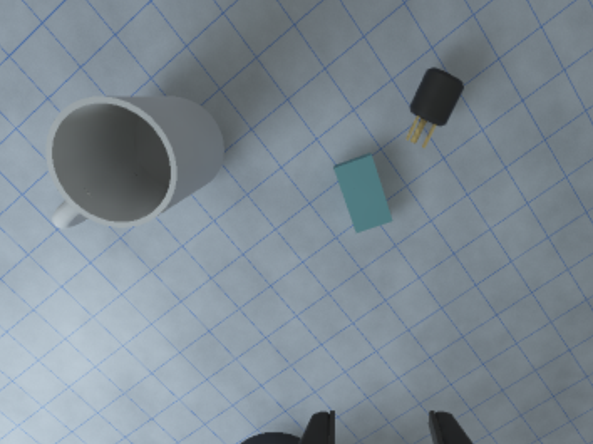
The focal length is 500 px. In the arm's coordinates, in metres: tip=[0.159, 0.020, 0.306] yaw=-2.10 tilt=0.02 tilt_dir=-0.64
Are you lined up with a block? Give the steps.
Block: at (362, 193)
Where the gripper would land: (356, 208)
Offset right in the picture ~ 0.004 m
Offset up in the picture ~ 0.011 m
Picture right, in the arm's axes = (cos(yaw), sin(yaw)) = (cos(-2.10), sin(-2.10)) = (-0.505, -0.863)
Picture up, in the arm's axes = (-sin(yaw), cos(yaw)) = (0.863, -0.505)
Move = offset right * picture right + offset up * picture up = 0.004 * (-0.505, -0.863) + 0.011 * (0.863, -0.505) = (0.007, -0.009) m
New position = tip + move = (0.159, 0.020) + (0.007, -0.009) = (0.166, 0.011) m
Distance to move = sqrt(0.007**2 + (-0.009)**2) = 0.011 m
Lined up (within 0.02 m)? 0.011 < 0.02, so yes
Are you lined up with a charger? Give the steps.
Charger: at (434, 101)
Where the gripper would land: (356, 208)
Offset right in the picture ~ 0.049 m
Offset up in the picture ~ 0.073 m
Picture right, in the arm's axes = (cos(yaw), sin(yaw)) = (cos(-2.10), sin(-2.10)) = (-0.505, -0.863)
Picture up, in the arm's axes = (-sin(yaw), cos(yaw)) = (0.863, -0.505)
Move = offset right * picture right + offset up * picture up = 0.049 * (-0.505, -0.863) + 0.073 * (0.863, -0.505) = (0.038, -0.079) m
New position = tip + move = (0.159, 0.020) + (0.038, -0.079) = (0.197, -0.059) m
Distance to move = sqrt(0.038**2 + (-0.079)**2) = 0.088 m
Lined up (within 0.02 m)? 0.088 >= 0.02, so no
